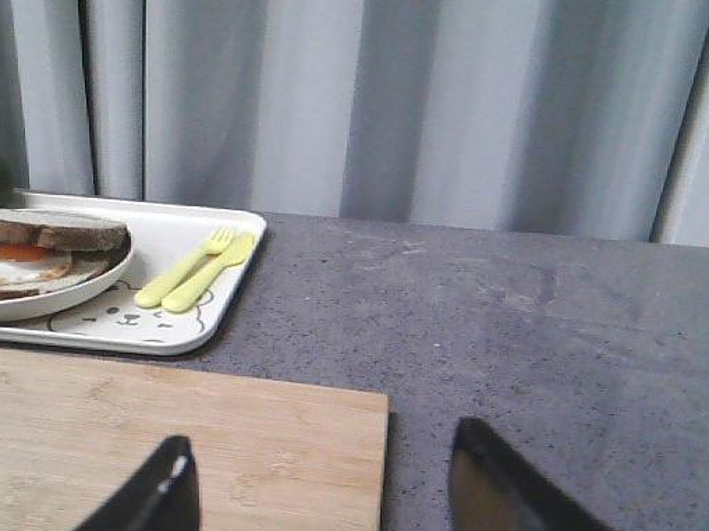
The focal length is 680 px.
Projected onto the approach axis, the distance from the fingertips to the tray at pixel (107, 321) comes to 37.2 cm.
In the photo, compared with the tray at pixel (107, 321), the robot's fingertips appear lower.
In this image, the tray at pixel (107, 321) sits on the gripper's left.
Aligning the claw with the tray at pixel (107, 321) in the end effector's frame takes 16.0 cm left and 13.0 cm down.
